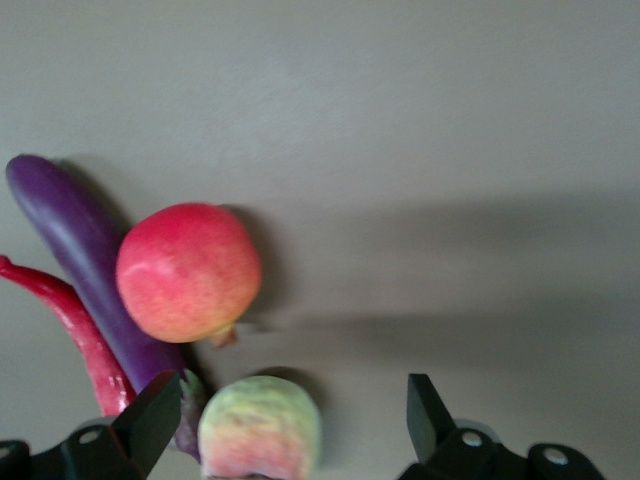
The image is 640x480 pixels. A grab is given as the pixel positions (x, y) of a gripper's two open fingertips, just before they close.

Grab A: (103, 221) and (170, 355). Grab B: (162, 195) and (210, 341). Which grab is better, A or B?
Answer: B

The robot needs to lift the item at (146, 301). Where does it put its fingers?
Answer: [[156, 197], [231, 338]]

